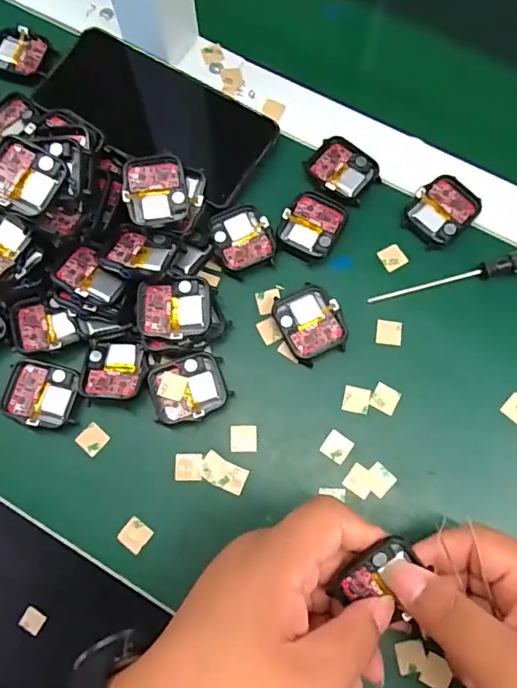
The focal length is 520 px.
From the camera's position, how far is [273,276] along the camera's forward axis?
1.097 ft

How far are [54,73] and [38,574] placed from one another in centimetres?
36.1

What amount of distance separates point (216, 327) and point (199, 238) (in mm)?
61

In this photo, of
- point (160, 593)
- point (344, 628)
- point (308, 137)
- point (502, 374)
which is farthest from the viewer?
point (308, 137)

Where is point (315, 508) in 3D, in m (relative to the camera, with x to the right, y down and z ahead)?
(0.027, 0.078, 0.247)

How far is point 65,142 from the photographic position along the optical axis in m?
0.29

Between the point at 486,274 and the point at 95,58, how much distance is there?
1.040 ft

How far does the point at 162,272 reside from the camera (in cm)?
30.1

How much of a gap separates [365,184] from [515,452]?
19.4 cm

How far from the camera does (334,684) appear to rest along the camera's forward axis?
216 millimetres

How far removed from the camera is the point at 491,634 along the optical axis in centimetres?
22.0

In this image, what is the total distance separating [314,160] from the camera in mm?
350

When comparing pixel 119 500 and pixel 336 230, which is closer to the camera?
pixel 119 500

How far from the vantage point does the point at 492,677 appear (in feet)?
0.70

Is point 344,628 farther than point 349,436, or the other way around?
point 349,436

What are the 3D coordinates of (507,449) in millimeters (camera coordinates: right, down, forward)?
(148, 62, 305)

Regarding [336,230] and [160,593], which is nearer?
[160,593]

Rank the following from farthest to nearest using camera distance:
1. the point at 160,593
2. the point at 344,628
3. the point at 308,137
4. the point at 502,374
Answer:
the point at 308,137
the point at 502,374
the point at 160,593
the point at 344,628

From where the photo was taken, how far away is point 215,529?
29.4cm

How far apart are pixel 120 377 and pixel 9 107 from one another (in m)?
0.21

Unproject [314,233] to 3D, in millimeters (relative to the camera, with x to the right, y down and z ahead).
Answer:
(36, -72, 337)

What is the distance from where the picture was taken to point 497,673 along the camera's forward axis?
0.697 feet

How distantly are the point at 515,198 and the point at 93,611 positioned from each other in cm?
41.2
